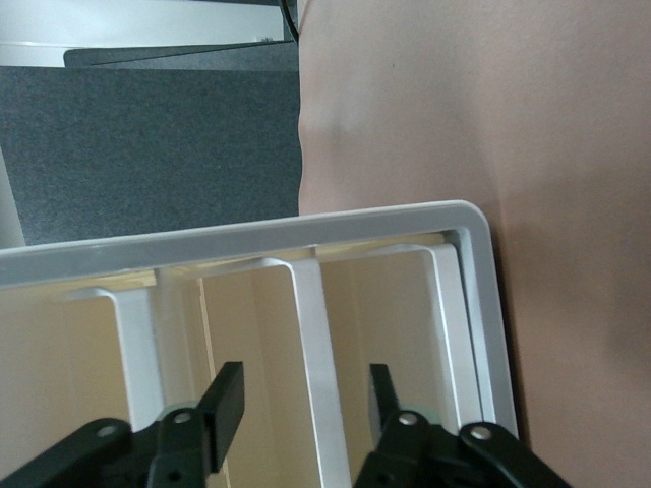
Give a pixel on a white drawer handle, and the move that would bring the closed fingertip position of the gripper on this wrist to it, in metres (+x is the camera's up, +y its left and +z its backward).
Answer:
(311, 346), offset (0.022, -0.003, 0.001)

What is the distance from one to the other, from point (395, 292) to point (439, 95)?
11.4cm

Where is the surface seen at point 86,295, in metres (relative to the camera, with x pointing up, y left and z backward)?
(-0.018, 0.090, -0.146)

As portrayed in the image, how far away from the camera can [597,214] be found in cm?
13.3

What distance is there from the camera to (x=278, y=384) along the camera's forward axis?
7.77 inches

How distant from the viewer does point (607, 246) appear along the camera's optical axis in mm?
131

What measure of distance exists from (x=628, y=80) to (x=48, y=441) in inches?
11.18

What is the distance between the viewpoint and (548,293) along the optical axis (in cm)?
15.8

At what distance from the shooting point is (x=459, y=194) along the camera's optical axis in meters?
0.209

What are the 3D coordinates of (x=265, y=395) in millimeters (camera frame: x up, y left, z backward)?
(-82, 35, -218)

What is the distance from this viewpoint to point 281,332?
17.4cm

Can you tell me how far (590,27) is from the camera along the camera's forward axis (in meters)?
0.129

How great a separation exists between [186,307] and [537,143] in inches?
6.52

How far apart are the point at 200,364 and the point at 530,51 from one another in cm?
19.8

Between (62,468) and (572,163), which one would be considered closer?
(62,468)

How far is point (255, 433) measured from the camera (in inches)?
8.70

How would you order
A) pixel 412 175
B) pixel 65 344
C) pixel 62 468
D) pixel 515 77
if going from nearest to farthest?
pixel 62 468 → pixel 515 77 → pixel 65 344 → pixel 412 175
